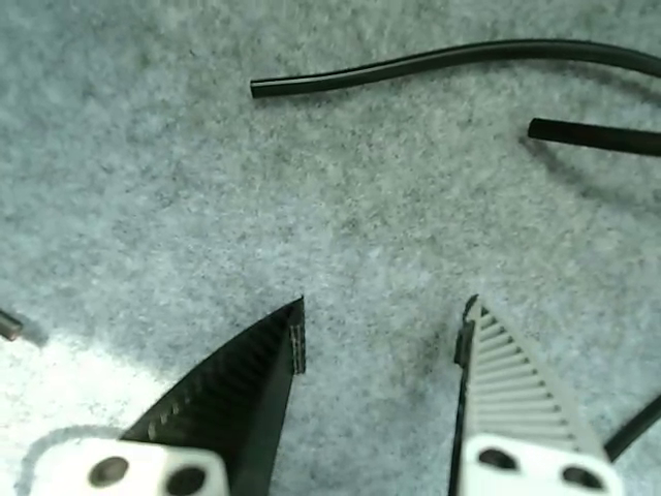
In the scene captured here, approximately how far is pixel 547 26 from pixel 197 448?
0.128 meters

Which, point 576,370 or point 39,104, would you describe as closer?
point 39,104

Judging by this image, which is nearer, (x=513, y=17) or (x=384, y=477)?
(x=513, y=17)

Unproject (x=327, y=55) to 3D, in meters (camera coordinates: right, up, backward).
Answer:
(-0.001, 0.048, -0.117)

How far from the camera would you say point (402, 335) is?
0.136 m

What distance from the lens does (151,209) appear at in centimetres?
12.0

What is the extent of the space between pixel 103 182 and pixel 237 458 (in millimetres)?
76

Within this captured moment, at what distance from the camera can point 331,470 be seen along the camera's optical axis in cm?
14.3

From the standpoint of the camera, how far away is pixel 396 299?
13.3 centimetres

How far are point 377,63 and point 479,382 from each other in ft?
0.249

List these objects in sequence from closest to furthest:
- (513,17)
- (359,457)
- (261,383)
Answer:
(261,383) → (513,17) → (359,457)

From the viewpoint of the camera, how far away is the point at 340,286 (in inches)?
5.13

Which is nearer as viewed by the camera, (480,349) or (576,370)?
(480,349)

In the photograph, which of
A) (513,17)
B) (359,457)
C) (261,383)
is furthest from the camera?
(359,457)

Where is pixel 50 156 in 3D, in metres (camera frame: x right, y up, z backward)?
(-0.069, 0.023, -0.115)

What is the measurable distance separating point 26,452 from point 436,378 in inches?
4.70

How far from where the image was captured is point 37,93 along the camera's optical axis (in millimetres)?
111

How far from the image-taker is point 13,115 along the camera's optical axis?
0.112 meters

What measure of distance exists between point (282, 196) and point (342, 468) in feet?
0.280

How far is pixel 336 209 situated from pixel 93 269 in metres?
0.065

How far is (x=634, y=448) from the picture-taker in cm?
15.5

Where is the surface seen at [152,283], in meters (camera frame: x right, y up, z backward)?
(-0.047, -0.009, -0.124)

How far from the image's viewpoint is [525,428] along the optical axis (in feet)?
0.265
